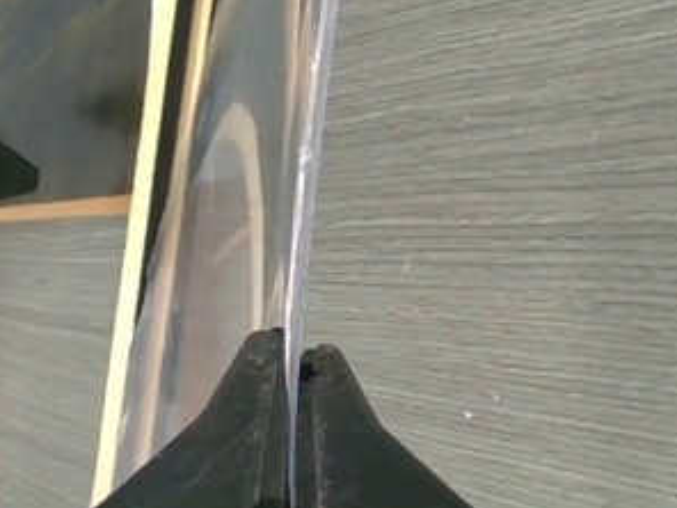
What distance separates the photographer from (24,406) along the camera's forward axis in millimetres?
522

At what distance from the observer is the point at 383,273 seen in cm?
31.6

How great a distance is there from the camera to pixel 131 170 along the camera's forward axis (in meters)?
0.444

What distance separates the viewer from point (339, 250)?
33.3cm

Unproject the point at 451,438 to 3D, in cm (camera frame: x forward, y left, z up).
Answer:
(28.9, -3.3, -5.3)

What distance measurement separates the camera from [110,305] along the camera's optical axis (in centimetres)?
45.6

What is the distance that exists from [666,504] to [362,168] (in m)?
0.145

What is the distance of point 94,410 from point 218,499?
1.287 ft

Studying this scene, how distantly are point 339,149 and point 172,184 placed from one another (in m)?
0.098

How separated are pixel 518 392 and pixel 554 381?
0.013m

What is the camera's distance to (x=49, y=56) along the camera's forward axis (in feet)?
1.722

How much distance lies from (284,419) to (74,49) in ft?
1.406

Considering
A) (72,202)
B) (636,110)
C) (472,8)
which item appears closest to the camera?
(636,110)

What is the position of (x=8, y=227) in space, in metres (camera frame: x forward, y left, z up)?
(0.554, 0.187, 0.015)

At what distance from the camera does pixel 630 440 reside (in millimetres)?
245

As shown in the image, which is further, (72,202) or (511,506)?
(72,202)

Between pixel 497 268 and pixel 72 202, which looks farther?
pixel 72 202

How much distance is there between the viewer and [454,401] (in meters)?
0.289

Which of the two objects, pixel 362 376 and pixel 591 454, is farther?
pixel 362 376

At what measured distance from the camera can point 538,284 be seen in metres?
0.269

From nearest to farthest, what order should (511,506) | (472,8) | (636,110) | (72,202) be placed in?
(636,110) < (511,506) < (472,8) < (72,202)

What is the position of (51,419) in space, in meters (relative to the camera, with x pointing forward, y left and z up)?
(0.494, 0.144, -0.083)

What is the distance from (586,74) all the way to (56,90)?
13.13 inches
